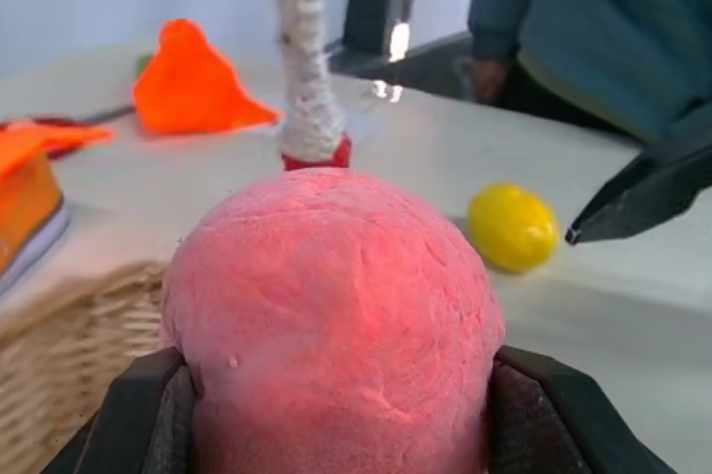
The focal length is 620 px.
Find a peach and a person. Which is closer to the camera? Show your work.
Peach: pixel (333, 373), depth ≈ 8.2 cm
Person: pixel (624, 22), depth ≈ 65.5 cm
Compare the depths: 8.2 < 65.5
Closer to the camera: peach
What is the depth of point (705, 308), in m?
0.41
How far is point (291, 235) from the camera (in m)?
0.09
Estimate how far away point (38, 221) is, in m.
0.41
